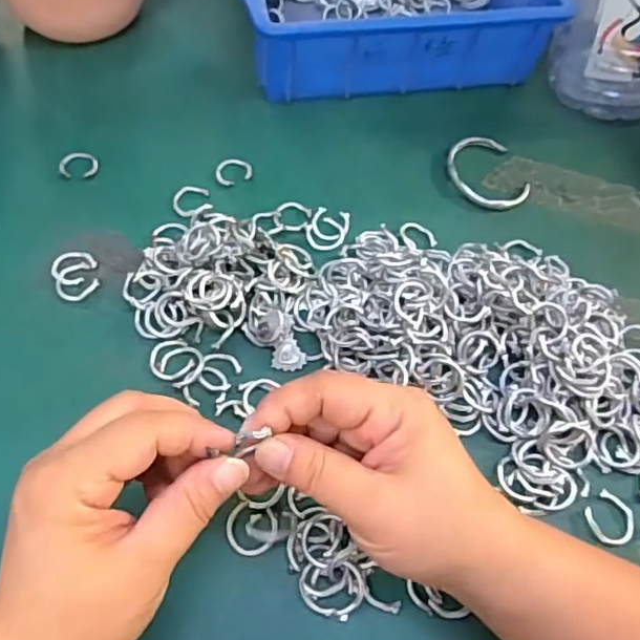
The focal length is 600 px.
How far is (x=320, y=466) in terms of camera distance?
24.3 centimetres

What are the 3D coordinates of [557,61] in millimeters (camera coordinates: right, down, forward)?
(195, -213, 491)

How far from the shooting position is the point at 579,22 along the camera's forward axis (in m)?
0.470

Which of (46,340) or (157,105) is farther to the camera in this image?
(157,105)

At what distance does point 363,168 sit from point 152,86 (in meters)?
0.182

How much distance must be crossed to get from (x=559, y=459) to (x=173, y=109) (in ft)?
1.172

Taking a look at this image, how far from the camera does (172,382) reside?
0.340m

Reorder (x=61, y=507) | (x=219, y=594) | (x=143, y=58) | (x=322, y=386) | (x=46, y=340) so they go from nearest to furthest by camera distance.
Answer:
1. (x=61, y=507)
2. (x=322, y=386)
3. (x=219, y=594)
4. (x=46, y=340)
5. (x=143, y=58)

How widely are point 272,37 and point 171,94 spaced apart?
10.1 centimetres

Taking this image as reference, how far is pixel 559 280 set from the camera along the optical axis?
36.7 cm

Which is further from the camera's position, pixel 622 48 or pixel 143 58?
pixel 143 58

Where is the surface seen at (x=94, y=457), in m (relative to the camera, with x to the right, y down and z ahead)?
(-0.082, 0.050, 0.215)

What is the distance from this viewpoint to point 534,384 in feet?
1.146

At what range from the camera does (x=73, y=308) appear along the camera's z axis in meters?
0.357

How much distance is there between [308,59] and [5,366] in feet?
0.963

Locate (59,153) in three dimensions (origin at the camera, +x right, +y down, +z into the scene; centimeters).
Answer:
(-18.8, -12.0, 41.5)

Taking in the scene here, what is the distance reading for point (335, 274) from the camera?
0.377 meters

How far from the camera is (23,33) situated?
1.590 ft

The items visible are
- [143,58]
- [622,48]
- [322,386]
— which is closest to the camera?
[322,386]

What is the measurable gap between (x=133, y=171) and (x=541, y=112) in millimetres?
322

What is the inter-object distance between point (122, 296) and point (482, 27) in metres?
0.321

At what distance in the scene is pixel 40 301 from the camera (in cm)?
35.7

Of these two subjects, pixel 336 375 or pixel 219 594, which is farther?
pixel 219 594
